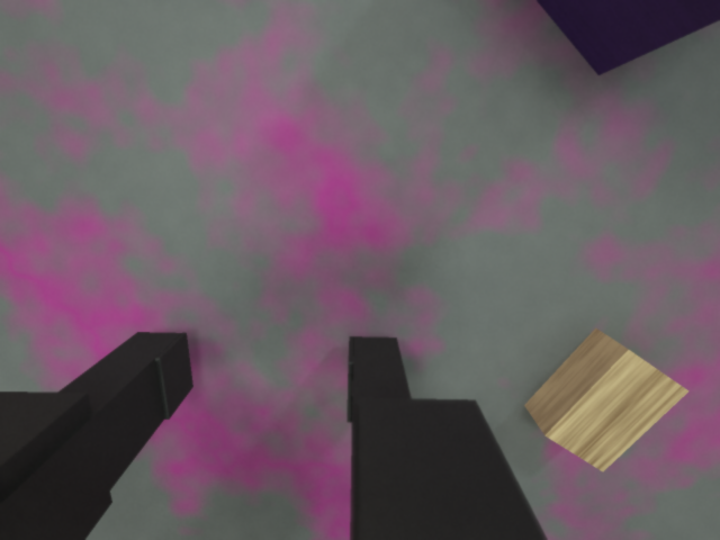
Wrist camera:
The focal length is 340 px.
Report the point-to-point distance between the block near (602,401) and point (64,36). Report lengths in cm. Tell me briefly. Answer: Estimated: 16.7 centimetres.
How far from the camera would you say point (2,386) is? Report lengths in cm. Tell me briefly. Answer: It's about 11.2 centimetres away.
Along the viewing direction, how far away is point (204,519)? Report lengths in cm. Tell me briefly. Answer: Roughly 12.4 centimetres from the viewpoint.
what is distance of point (64,36) to the camera
Report lengths in cm. Tell me briefly. Answer: The depth is 8.6 centimetres.
is the block near (602,401) closer than 5 centimetres to the camera
Return a boolean. Answer: False
